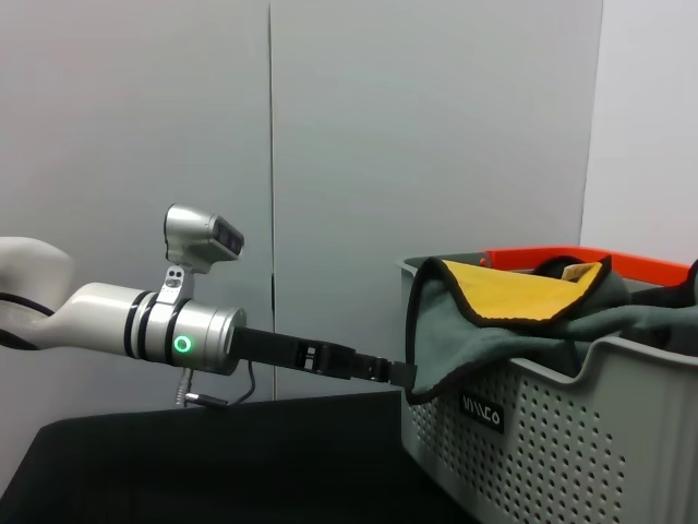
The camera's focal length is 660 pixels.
- measured depth of pixel (x=632, y=35): 76 cm
- pixel (x=132, y=403) depth: 77 cm
- the plush yellow-and-grey towel @ (x=513, y=311) depth estimate: 52 cm
